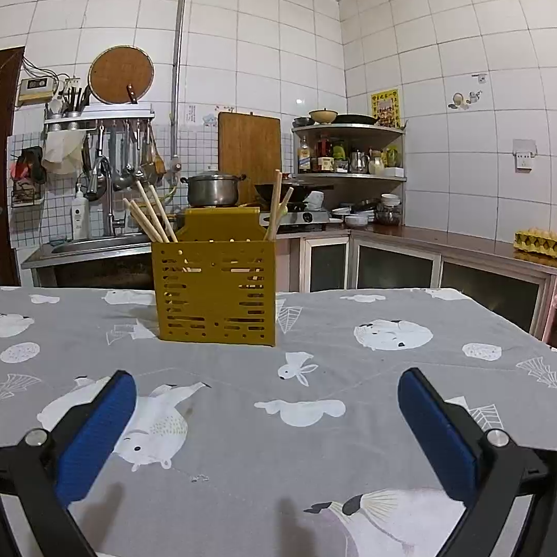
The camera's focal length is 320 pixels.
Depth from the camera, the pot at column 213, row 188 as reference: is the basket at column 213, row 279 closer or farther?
Closer.

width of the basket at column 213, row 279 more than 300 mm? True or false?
False.

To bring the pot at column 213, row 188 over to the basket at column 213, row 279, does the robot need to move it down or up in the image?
Down.

